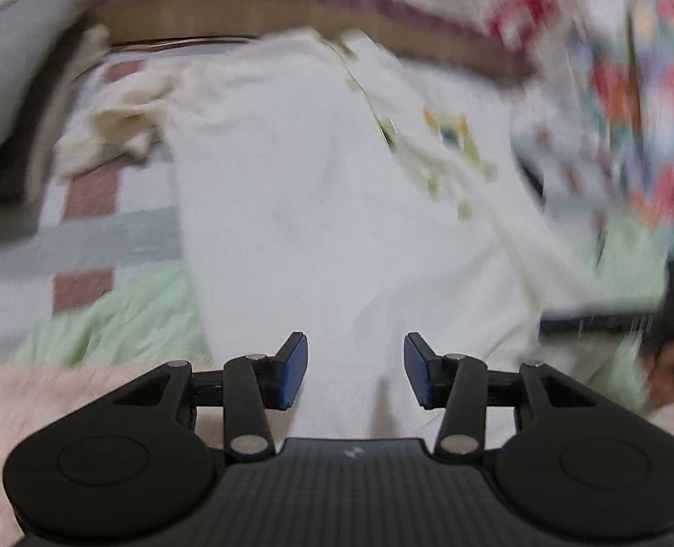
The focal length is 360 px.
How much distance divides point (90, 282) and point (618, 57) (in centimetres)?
120.2

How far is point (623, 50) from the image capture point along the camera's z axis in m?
0.59

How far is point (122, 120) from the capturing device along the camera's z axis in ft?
1.08

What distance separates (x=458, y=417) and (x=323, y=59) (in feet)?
1.92

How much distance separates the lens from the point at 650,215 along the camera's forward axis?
2.055 ft

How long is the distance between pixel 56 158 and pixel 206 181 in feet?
0.71

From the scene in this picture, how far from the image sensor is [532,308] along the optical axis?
14.61 inches

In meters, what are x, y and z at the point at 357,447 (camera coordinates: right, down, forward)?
(0.004, 0.033, 0.063)

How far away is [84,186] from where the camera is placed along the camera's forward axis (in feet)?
1.07

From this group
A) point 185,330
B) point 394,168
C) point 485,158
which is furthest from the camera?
point 485,158

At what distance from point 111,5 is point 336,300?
59.5 centimetres

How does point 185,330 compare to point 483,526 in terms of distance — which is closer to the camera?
point 483,526

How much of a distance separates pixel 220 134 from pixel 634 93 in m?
1.03

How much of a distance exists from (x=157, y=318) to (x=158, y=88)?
0.979 feet

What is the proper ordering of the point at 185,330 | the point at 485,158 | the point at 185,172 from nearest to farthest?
the point at 185,330
the point at 185,172
the point at 485,158

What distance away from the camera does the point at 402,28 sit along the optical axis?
0.60 metres

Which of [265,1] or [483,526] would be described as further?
[265,1]

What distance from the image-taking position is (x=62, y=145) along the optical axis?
1.099ft

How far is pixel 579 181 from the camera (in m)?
0.62

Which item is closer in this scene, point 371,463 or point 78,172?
point 371,463

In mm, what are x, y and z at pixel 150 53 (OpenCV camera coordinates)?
(-325, -369, 468)

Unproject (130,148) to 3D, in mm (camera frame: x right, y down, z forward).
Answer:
(-243, -143, 352)

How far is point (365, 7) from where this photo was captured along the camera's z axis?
53.9 cm
